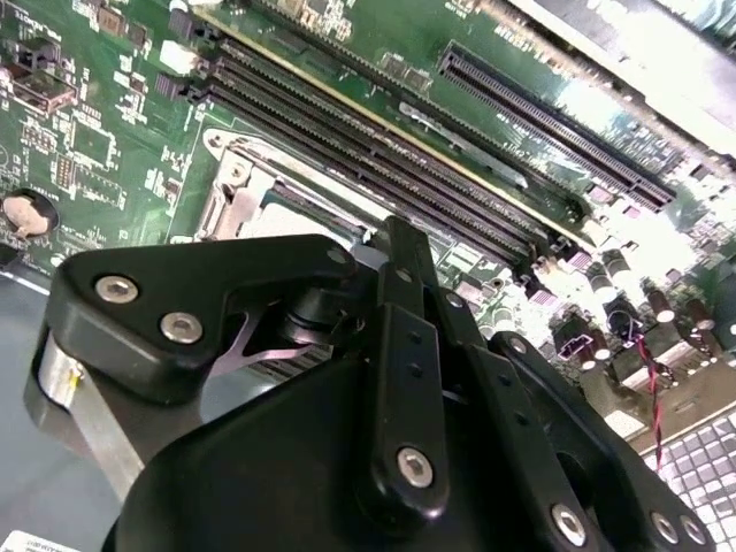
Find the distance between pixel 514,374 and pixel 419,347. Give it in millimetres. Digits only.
24

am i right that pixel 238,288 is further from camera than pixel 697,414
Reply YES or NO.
NO

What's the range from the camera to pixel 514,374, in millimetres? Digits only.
99

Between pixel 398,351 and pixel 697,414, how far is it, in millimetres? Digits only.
155

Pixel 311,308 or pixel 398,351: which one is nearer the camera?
pixel 398,351

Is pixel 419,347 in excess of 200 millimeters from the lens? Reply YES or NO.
NO

